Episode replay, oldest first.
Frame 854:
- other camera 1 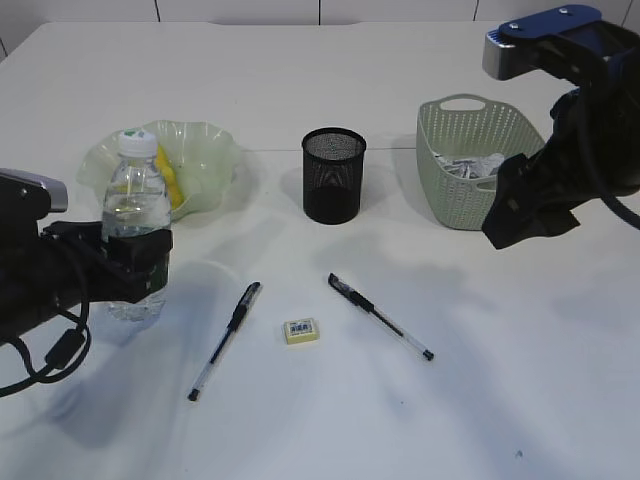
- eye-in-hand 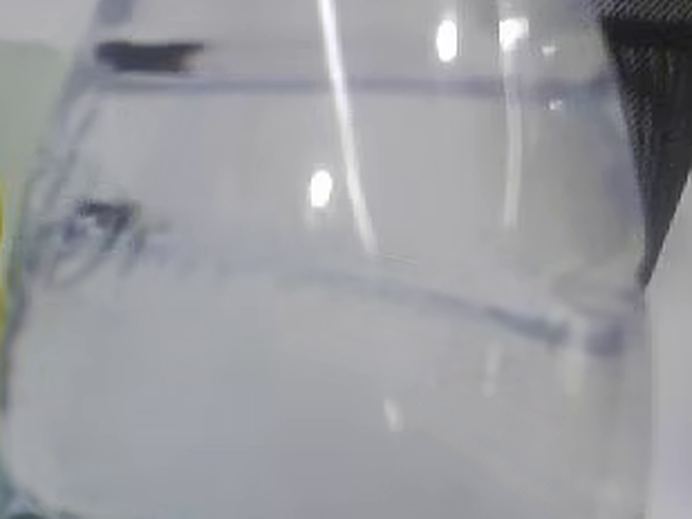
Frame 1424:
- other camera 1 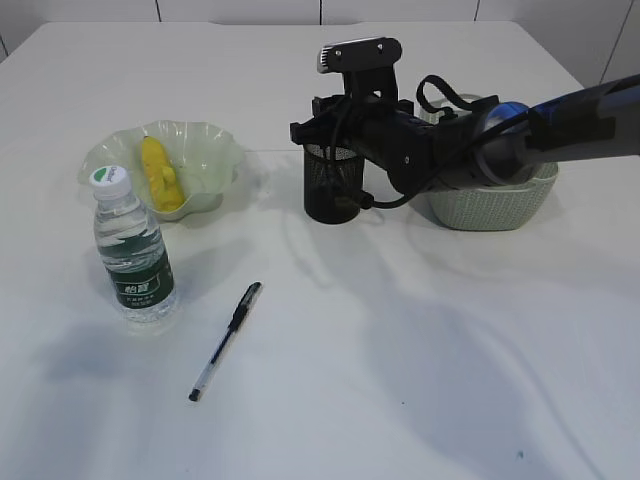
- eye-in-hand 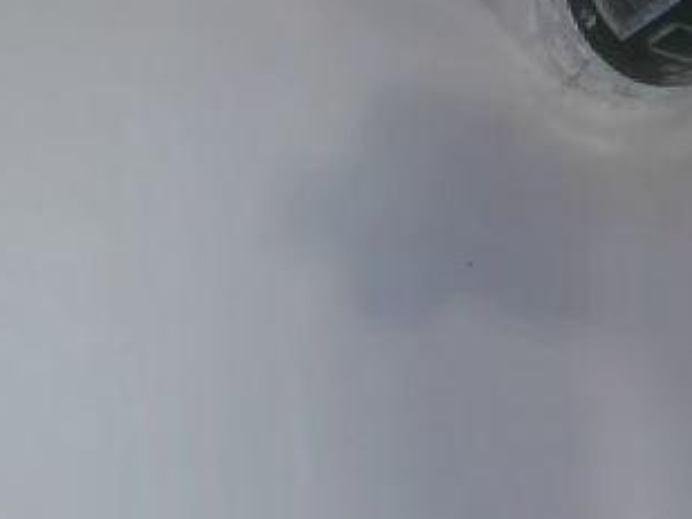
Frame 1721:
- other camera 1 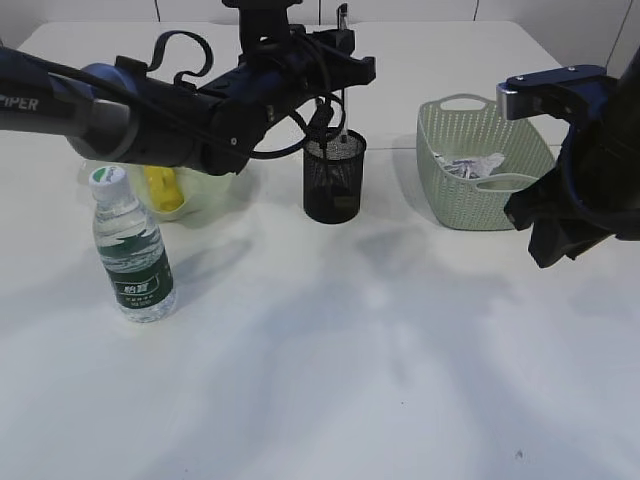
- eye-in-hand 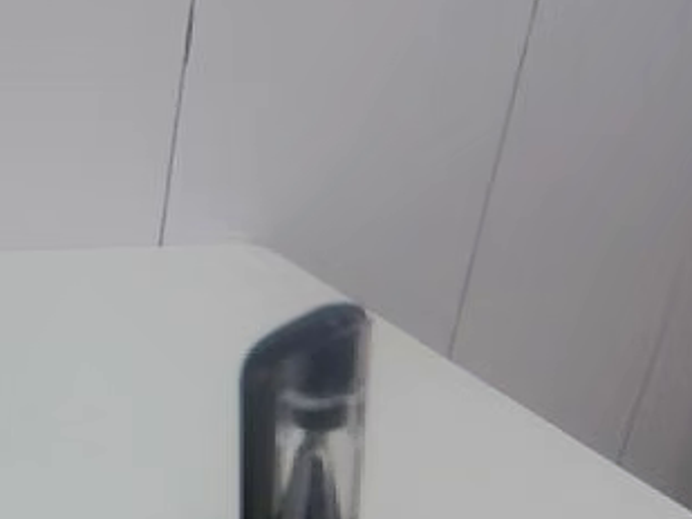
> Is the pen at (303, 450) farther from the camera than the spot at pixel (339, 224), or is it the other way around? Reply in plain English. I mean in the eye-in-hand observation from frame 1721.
the spot at pixel (339, 224)
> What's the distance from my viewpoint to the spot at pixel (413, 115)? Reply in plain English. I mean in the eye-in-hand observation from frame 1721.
Looks like 105.8 cm.
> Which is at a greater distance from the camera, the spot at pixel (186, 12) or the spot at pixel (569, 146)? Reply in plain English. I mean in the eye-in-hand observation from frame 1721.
The spot at pixel (569, 146) sits farther back.
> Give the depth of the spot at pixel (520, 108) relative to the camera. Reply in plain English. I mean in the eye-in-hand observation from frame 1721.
It's 112.5 cm away.
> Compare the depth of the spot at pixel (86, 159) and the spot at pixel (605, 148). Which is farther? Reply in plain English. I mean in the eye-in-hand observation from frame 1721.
The spot at pixel (605, 148) is the farther one.
